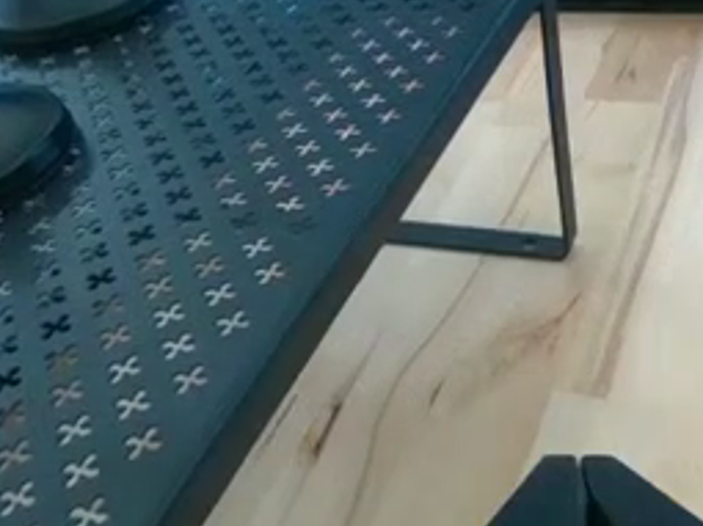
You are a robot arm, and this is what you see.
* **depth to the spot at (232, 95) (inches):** 11.0
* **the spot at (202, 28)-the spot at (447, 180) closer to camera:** spot at (202, 28)
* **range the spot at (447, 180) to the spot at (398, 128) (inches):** 9.3
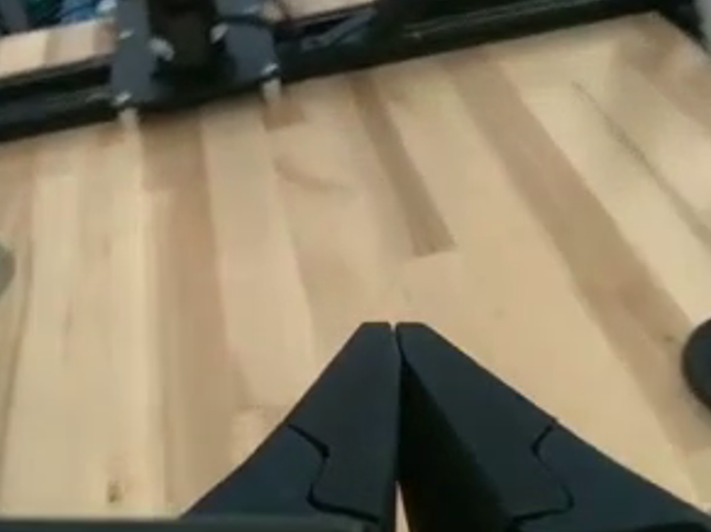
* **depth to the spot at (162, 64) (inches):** 23.3
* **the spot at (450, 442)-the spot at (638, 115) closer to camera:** spot at (450, 442)
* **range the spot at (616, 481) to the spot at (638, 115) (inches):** 20.1
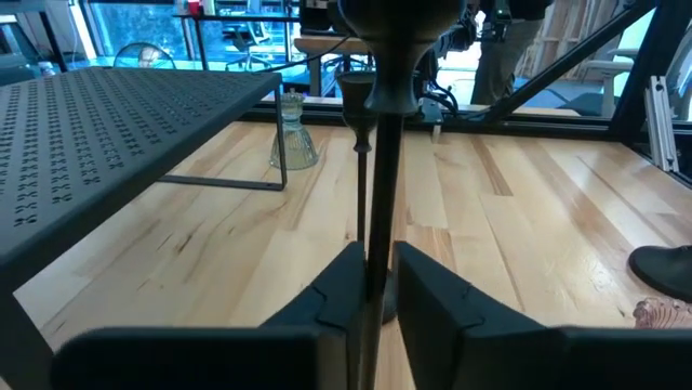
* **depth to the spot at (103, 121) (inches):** 9.2
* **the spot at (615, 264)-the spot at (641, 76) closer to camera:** spot at (615, 264)
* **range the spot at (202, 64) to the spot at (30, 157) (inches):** 190.8
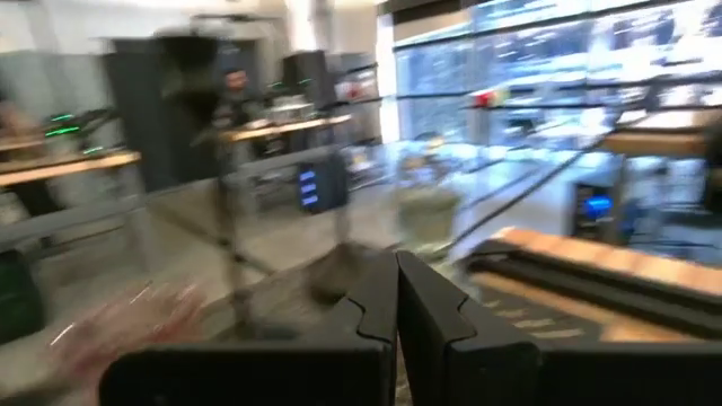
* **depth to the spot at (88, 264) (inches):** 109.7
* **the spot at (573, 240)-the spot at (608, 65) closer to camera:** spot at (573, 240)
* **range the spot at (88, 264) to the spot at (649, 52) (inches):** 202.0
